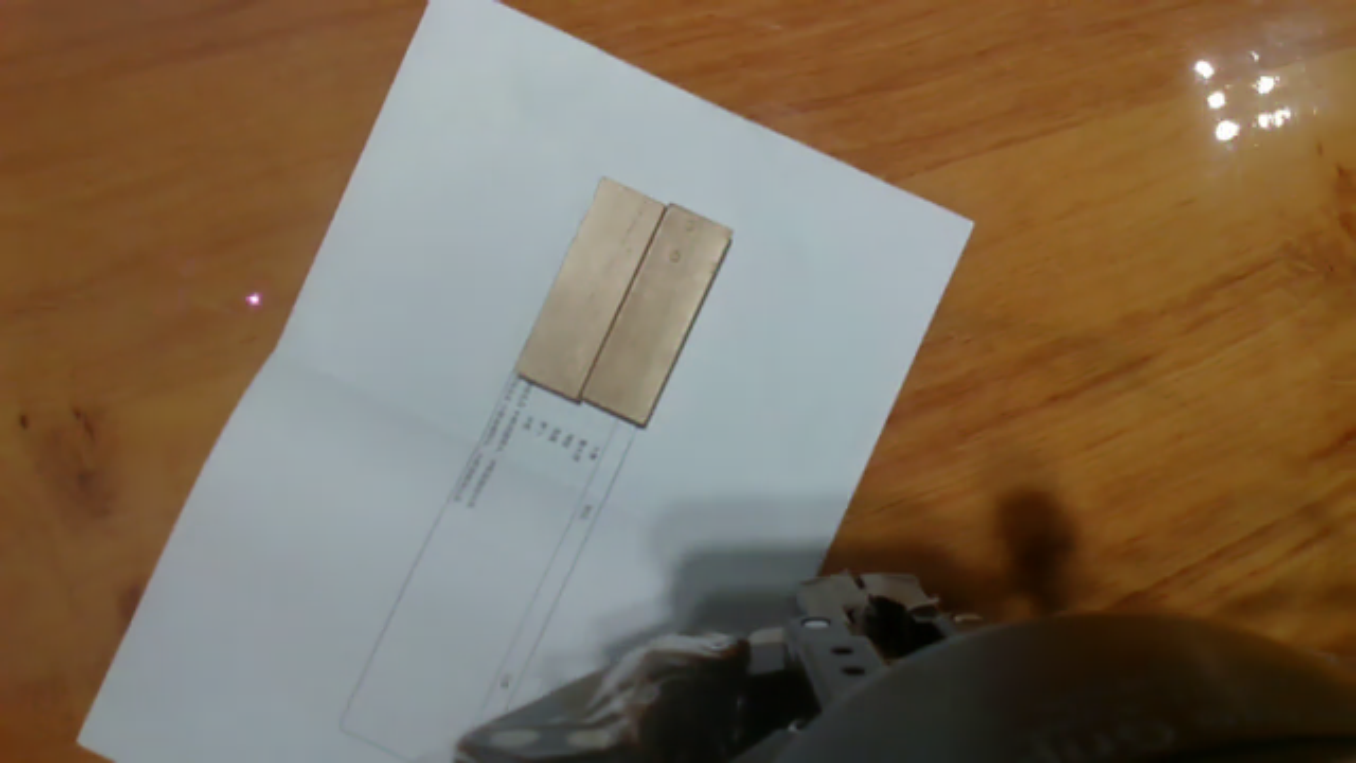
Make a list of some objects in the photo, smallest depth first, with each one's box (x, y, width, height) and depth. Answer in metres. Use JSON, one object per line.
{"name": "wooden block", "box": [583, 206, 148, 220], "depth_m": 0.333}
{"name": "wooden block", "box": [517, 178, 146, 223], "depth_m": 0.334}
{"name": "white paper sheet", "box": [81, 0, 889, 763], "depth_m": 0.344}

